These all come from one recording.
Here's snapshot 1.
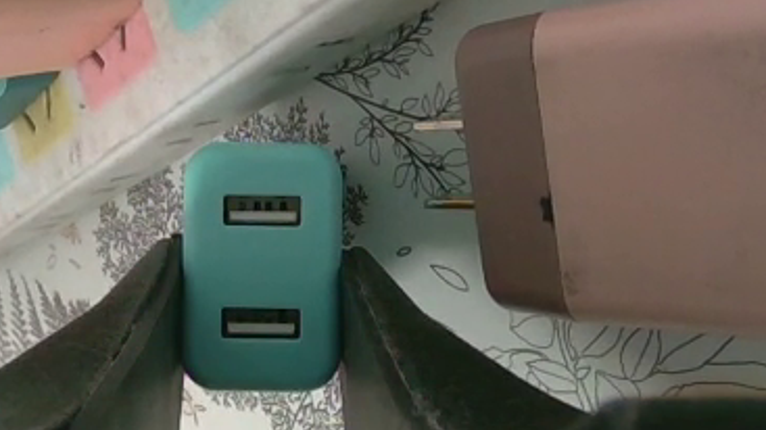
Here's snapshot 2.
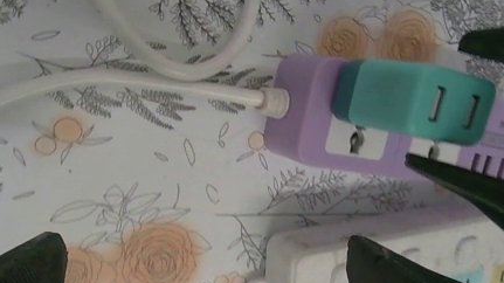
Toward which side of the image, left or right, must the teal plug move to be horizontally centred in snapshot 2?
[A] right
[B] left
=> B
